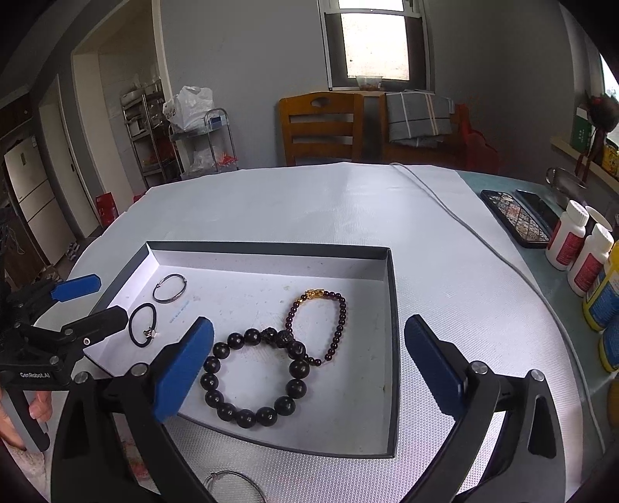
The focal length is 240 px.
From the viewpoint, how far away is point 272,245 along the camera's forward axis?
0.748ft

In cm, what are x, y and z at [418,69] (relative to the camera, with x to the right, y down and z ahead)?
(58.4, -96.2, 85.7)

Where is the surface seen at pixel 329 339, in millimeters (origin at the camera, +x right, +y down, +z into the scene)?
(18, 69, 184)

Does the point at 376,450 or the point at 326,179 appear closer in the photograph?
the point at 376,450

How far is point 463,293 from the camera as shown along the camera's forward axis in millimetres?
200

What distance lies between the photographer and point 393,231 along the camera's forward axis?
288 millimetres

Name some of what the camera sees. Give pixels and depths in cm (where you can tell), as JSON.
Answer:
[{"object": "cable", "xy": [447, 210]}, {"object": "silver bangle", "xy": [169, 287]}, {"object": "gold charm", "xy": [315, 294], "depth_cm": 21.6}, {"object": "phone", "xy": [515, 217]}, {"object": "large black bead bracelet", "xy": [255, 377]}, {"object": "metal charm", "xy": [142, 324], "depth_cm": 20.8}]

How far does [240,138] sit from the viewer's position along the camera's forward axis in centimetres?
115.5

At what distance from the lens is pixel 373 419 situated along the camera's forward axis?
129mm

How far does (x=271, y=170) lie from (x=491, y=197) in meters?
0.457

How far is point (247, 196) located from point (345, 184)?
0.583 feet

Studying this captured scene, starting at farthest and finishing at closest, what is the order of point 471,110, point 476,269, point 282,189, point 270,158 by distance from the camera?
1. point 270,158
2. point 471,110
3. point 282,189
4. point 476,269

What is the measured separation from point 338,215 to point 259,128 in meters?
1.044

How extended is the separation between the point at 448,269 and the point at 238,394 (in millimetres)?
237

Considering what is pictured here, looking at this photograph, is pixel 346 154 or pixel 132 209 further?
pixel 346 154

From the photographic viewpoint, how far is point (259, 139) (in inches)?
45.81

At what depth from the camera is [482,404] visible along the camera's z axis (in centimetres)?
4.5

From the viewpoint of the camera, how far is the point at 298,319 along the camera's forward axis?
0.203 m
